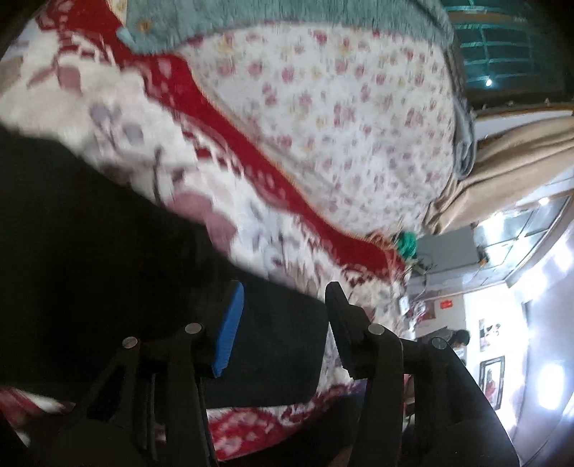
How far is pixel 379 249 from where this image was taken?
66.4 centimetres

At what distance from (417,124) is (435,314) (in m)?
4.657

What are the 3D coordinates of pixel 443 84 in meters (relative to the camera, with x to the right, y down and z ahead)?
(0.430, -0.404, 0.372)

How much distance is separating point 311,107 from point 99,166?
369 millimetres

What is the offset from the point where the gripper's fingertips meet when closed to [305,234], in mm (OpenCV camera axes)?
(41, -36, 296)

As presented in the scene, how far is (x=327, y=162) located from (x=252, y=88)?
231 millimetres

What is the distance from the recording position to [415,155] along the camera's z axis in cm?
54.4

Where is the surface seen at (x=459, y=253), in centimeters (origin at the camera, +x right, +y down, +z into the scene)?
(101.8, 10.8, 98.6)

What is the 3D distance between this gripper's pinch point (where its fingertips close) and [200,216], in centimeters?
12.7

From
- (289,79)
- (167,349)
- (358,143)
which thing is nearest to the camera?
(167,349)

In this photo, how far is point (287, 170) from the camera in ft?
1.497

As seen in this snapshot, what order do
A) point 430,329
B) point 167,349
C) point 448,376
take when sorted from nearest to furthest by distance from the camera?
point 448,376 → point 167,349 → point 430,329

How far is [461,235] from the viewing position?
994 millimetres

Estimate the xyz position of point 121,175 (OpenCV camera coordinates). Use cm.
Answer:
(-13.4, -4.9, 14.0)

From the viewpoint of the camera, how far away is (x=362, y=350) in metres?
0.070

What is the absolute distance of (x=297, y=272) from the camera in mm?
337

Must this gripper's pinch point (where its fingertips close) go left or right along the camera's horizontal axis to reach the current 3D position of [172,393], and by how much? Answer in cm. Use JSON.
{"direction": "left", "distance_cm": 3.3}

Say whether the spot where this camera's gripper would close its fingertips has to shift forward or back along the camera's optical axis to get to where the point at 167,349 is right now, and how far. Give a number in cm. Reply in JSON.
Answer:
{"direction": "back", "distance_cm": 6.3}

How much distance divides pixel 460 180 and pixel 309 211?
0.703 m

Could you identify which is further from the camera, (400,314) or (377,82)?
(400,314)

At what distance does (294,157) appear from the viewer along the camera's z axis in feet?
1.404

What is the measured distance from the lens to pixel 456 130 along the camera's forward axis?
0.496 meters

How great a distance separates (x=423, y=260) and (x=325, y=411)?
2.556 feet

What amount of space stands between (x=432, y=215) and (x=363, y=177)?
47.1cm

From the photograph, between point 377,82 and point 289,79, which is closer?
point 289,79

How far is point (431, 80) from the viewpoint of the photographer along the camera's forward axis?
36.0cm

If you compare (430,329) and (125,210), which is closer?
(125,210)
